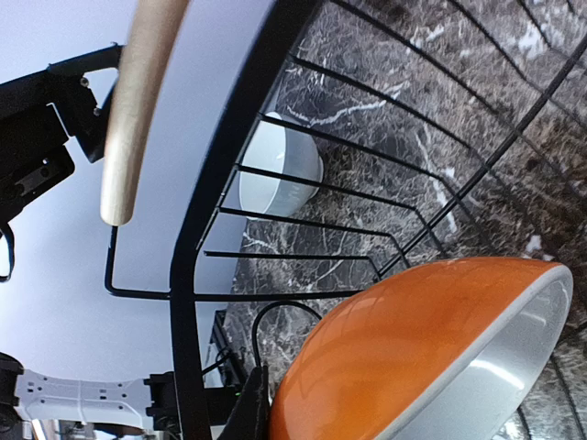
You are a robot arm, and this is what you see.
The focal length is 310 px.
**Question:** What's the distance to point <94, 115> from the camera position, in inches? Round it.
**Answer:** 6 in.

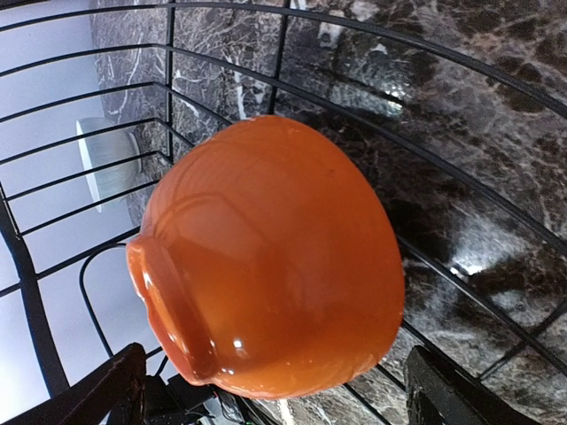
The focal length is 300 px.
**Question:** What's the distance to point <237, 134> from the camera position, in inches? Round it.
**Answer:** 4 in.

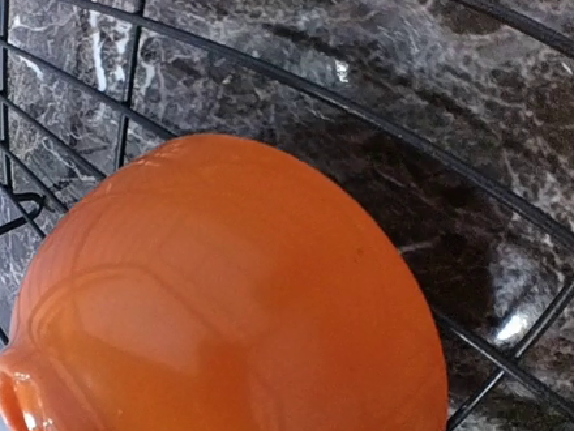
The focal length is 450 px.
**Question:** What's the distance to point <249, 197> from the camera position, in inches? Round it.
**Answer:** 3 in.

